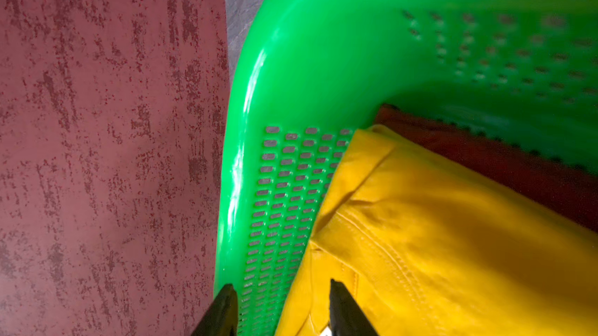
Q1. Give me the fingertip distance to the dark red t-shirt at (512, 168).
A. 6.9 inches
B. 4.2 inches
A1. B

